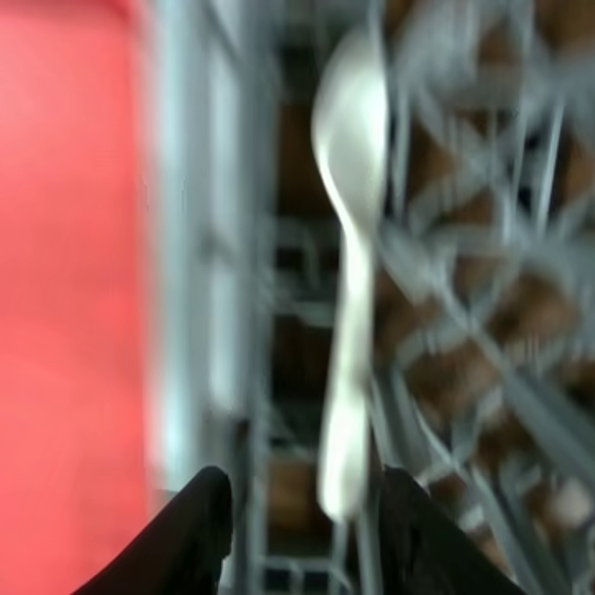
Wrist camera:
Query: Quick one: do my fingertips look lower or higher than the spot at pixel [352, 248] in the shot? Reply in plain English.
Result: The fingertips are lower in the shot.
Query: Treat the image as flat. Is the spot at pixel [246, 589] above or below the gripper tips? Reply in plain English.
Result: The spot at pixel [246, 589] appears below the gripper tips in the image.
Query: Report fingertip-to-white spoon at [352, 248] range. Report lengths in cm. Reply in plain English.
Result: Estimated at 9.5 cm.
